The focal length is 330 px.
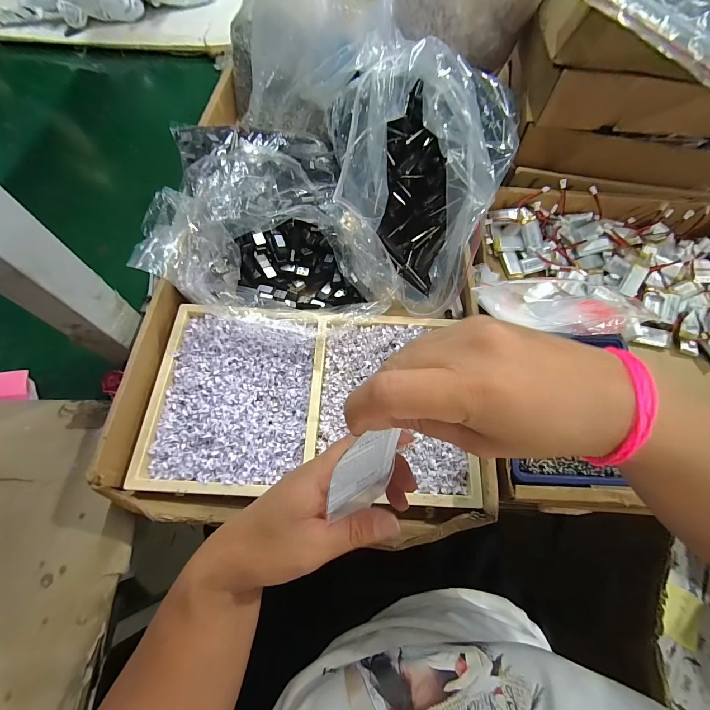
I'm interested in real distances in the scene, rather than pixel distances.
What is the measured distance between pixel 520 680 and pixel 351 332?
11.96 inches

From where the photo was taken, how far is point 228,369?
0.346 meters

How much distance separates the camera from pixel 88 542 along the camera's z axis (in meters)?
0.307

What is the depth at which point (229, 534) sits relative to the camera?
0.201 metres

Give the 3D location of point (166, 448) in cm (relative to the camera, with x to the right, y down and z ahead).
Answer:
(-18.1, 8.9, 31.7)

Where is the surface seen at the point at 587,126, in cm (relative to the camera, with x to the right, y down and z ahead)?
(28.2, -27.7, 40.2)

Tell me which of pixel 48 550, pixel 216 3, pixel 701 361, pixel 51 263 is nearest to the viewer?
pixel 51 263

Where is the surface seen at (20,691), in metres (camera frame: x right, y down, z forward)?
(-0.269, 0.271, 0.266)

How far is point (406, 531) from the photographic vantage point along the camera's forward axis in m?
0.292

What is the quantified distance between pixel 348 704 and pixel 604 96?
597mm

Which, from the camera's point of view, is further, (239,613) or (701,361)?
(701,361)

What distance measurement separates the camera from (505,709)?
0.190 metres

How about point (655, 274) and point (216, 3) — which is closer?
point (655, 274)

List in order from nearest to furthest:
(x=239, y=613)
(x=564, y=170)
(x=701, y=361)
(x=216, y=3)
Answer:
(x=239, y=613) → (x=701, y=361) → (x=564, y=170) → (x=216, y=3)

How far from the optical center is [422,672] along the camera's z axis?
22.1 centimetres

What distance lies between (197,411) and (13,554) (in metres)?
0.207

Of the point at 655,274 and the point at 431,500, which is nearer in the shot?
the point at 431,500

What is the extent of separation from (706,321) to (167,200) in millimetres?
606

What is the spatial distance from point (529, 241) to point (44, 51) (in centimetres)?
107.3

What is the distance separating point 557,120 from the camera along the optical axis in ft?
1.303

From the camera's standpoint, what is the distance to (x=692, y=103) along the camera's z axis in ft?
1.161

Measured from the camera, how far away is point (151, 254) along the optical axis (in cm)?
34.7

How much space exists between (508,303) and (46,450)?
1.735 feet
